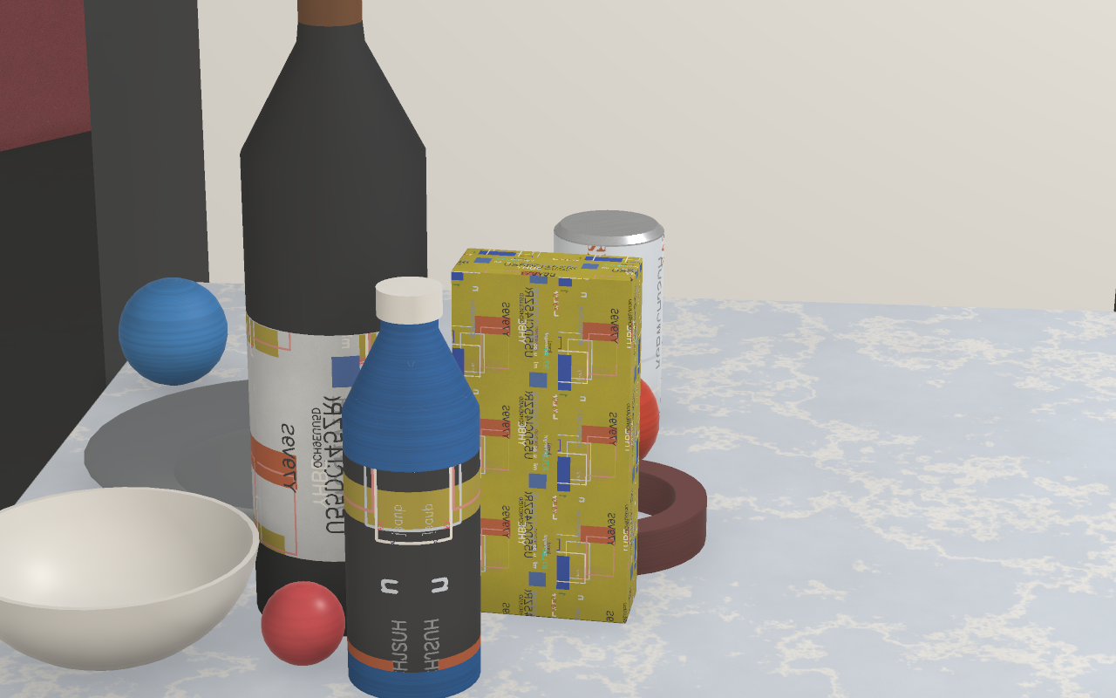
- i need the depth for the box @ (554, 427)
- 114.3 centimetres
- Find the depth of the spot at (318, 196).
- 108.3 centimetres
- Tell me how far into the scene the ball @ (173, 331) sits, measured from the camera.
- 145.5 centimetres
